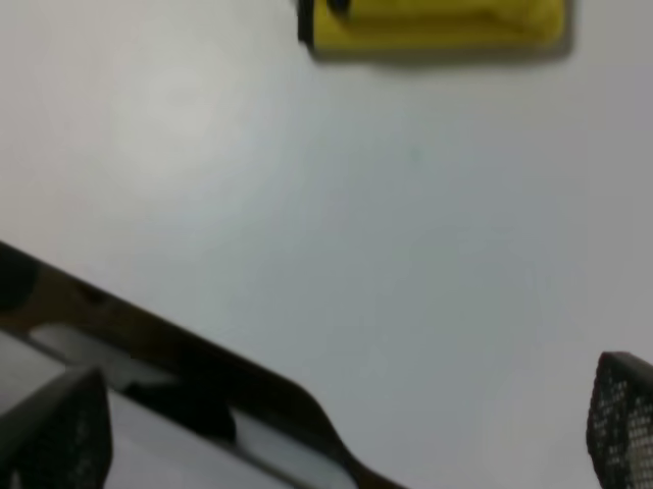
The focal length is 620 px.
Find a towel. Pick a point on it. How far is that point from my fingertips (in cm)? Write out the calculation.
Where the fingertips would meet: at (341, 399), depth ~ 12.0 cm
Towel: at (439, 22), depth ~ 37.9 cm
Forward = object depth - fingertip depth = 37.9 - 12.0 = 25.9 cm
Right of the fingertips ~ 6.4 cm
Down from the fingertips ~ -16.4 cm
Distance = sqrt(forward**2 + right**2 + down**2) = sqrt(25.9**2 + 6.4**2 + (-16.4)**2) = 31.3 cm
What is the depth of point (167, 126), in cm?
40.8
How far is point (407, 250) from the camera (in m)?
0.375
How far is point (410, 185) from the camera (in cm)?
38.0
